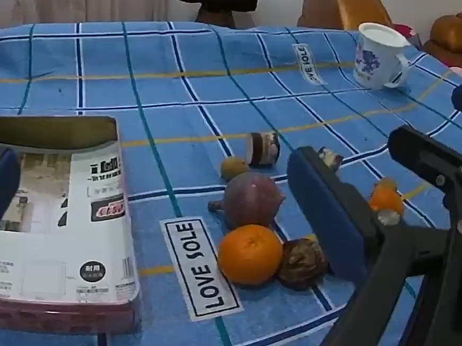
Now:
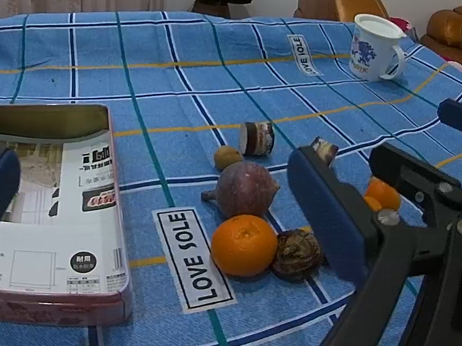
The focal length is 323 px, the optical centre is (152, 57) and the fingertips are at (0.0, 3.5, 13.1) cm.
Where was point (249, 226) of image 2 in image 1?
[255, 236]
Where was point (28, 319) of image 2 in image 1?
[39, 327]
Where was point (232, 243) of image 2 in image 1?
[238, 253]
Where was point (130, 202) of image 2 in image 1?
[138, 212]
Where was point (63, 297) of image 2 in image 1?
[71, 306]
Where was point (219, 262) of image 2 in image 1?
[226, 271]
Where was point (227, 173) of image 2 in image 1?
[234, 184]
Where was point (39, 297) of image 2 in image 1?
[48, 306]
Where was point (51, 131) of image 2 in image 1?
[59, 141]
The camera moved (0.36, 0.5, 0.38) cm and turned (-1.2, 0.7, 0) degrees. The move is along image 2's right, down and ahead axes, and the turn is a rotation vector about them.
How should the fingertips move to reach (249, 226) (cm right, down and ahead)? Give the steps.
Same point in image 1: (255, 236)
Lens distortion: too large to triangulate
Depth ≈ 19.2 cm
Right of the camera ≈ 6.6 cm
Down from the camera ≈ 11.6 cm
From the fingertips = (right, down, depth) − fingertips = (6.6, 11.6, 19.2) − (0.0, 3.5, 13.1) = (6.6, 8.1, 6.1) cm
If I closed now, would that point be between the fingertips? no
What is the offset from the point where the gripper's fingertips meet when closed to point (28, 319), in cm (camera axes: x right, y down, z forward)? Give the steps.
Same point in image 1: (39, 327)
Lens distortion: too large to triangulate
Depth ≈ 13.7 cm
Right of the camera ≈ -7.5 cm
Down from the camera ≈ 15.9 cm
From the fingertips = (right, down, depth) − fingertips = (-7.5, 15.9, 13.7) − (0.0, 3.5, 13.1) = (-7.5, 12.4, 0.6) cm
If I closed now, would that point be between the fingertips? no
